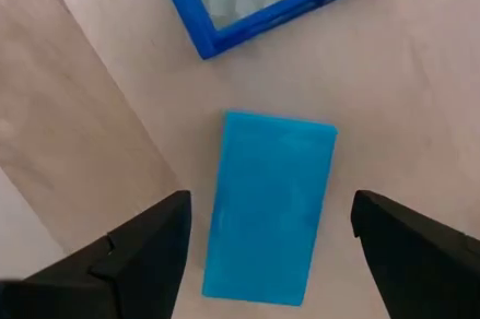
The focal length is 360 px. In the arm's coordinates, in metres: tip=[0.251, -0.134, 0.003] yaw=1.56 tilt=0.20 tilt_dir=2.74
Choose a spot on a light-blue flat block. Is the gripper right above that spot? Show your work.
Light-blue flat block: pixel (269, 210)
Going straight down, the gripper lands at: (278, 203)
Error right in the image ≈ -0.003 m
Error up in the image ≈ -0.002 m
Image right, in the arm's axes = (cos(yaw), sin(yaw)) = (cos(1.56), sin(1.56)) = (0.011, 1.000)
Image up, in the arm's axes = (-sin(yaw), cos(yaw)) = (-1.000, 0.011)
Move = error right × image right + error up × image up = -0.003 × (0.011, 1.000) + (-0.002) × (-1.000, 0.011) = (0.002, -0.003) m
Target = tip + move = (0.251, -0.134) + (0.002, -0.003) = (0.253, -0.137) m
Length of the move = √(0.002² + (-0.003)²) = 0.004 m
Lined up (within 0.02 m)? 0.004 < 0.02, so yes
